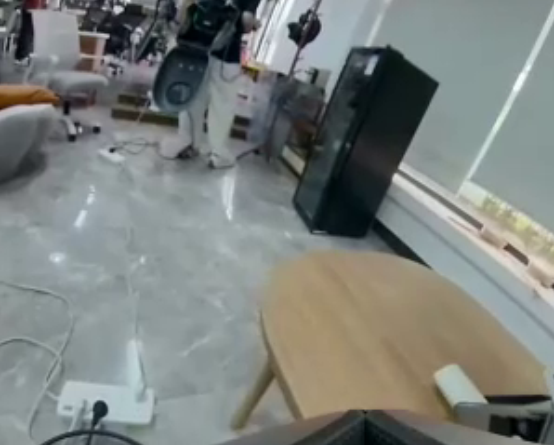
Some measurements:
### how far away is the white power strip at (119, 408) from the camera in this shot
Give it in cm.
53.1 centimeters

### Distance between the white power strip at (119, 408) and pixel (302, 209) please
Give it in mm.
1401 millimeters

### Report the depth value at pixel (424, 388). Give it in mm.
262 millimeters

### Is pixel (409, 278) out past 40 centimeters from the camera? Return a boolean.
true

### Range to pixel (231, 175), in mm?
2071 millimeters

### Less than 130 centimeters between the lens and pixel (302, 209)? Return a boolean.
false

